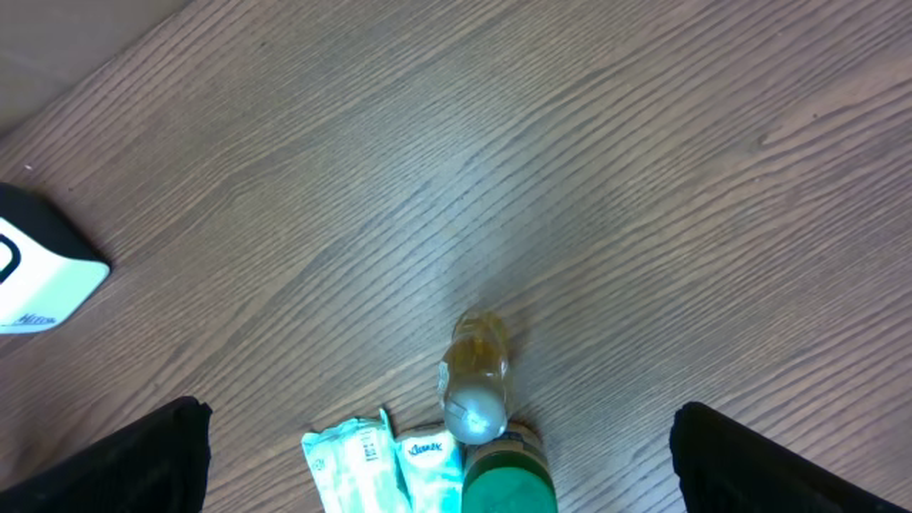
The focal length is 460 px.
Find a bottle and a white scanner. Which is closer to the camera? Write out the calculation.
Bottle: pixel (473, 389), depth ≈ 23.0 cm
White scanner: pixel (54, 271), depth ≈ 37.2 cm
Comparison: 23.0 < 37.2
Closer to the camera: bottle
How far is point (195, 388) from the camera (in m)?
0.415
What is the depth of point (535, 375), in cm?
38.9
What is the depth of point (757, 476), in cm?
6.9
